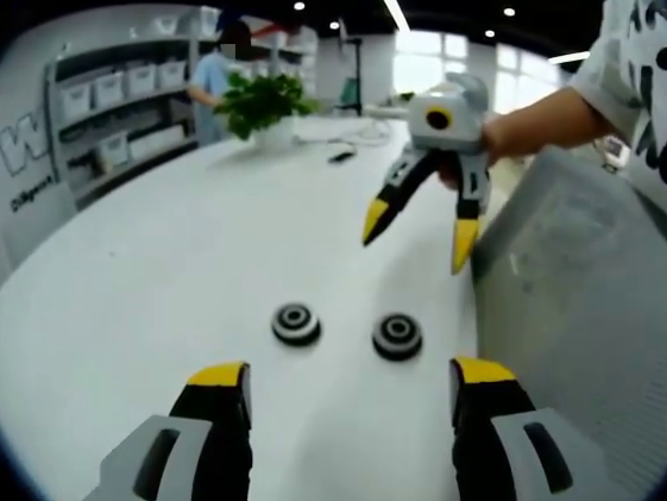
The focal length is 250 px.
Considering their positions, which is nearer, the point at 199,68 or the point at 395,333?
the point at 395,333

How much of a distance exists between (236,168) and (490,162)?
27.21 inches

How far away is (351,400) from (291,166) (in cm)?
63.1

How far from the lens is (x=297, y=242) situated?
355 mm

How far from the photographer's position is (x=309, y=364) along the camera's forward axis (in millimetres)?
200

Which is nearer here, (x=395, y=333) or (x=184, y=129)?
(x=395, y=333)

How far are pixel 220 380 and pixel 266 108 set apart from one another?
2.662 ft

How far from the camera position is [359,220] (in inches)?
15.70

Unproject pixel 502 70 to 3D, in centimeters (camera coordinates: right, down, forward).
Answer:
(314.6, -341.4, 306.7)

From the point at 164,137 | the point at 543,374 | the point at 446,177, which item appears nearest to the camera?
the point at 543,374

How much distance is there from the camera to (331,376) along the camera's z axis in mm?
190

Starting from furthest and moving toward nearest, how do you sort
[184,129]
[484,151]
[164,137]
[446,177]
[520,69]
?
[520,69] > [184,129] > [164,137] > [446,177] > [484,151]

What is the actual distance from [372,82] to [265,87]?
14.971ft

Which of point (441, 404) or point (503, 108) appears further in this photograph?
point (503, 108)

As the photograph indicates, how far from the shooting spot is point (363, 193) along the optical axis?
489 mm

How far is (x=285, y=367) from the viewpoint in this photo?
0.650 feet

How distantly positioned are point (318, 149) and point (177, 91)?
1948 mm

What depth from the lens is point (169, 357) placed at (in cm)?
19.6

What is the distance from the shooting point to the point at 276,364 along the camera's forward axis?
0.656 feet

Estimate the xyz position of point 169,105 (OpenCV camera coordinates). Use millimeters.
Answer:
(-1891, -1619, 2070)

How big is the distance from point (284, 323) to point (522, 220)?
305 millimetres

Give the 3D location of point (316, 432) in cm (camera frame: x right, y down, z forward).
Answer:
(-1.4, 13.3, 15.0)

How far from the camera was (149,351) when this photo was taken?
19.8 cm
